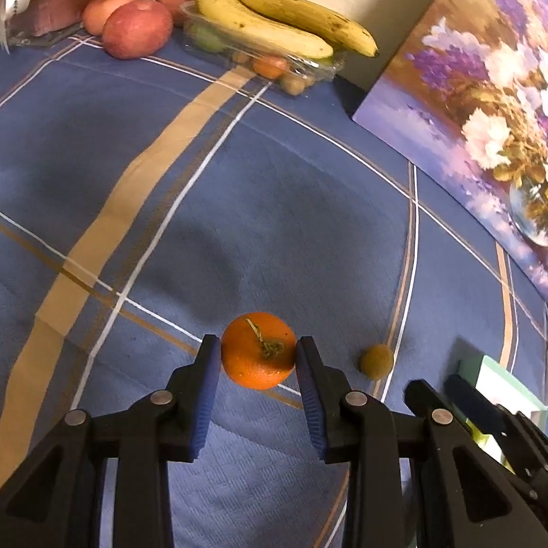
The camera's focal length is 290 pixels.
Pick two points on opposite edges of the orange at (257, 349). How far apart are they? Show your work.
Actual span ≈ 3.6 cm
Edges: (254, 390), (261, 311)
Span in pixels = √((261 − 254)² + (390 − 311)²) = 79 px
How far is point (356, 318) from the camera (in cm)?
20.6
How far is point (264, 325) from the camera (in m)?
0.12
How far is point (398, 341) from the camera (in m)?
0.21
